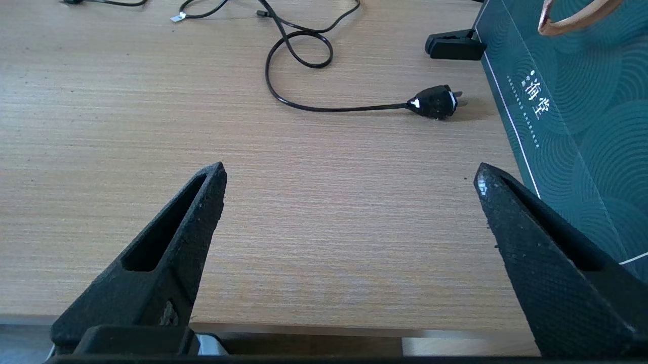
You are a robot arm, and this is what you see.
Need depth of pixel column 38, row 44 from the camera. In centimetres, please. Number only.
38

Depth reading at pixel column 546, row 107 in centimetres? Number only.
30

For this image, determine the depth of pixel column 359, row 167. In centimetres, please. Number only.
32

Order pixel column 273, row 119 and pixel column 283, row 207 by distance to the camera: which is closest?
pixel column 283, row 207

